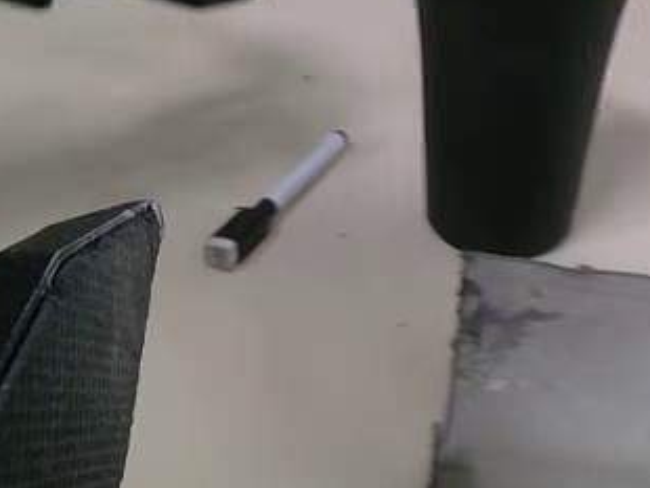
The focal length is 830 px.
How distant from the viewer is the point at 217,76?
0.46 meters

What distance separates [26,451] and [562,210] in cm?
27.8

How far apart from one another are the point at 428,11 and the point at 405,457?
14.5 centimetres

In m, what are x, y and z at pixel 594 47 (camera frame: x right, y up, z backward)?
(0.092, 0.067, -0.274)

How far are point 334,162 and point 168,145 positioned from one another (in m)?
0.08

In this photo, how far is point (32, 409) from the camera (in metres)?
0.07

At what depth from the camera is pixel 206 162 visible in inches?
15.17

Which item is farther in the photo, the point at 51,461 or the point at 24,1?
the point at 24,1

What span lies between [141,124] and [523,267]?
0.772ft

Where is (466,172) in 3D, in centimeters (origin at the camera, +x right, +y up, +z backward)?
(5.2, 2.6, -30.1)

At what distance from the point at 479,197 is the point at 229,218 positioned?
0.321 feet

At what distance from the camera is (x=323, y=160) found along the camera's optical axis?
1.232 feet

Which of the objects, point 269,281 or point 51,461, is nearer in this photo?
point 51,461

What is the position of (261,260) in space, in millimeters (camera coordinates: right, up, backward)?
(-24, -6, -325)

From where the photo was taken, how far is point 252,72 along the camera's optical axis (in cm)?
46.5

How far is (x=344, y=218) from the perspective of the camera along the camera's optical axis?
1.136 ft

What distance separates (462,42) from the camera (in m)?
0.27

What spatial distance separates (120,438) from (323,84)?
0.38 m

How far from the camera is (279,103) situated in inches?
17.01

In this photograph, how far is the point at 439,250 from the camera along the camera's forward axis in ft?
1.08
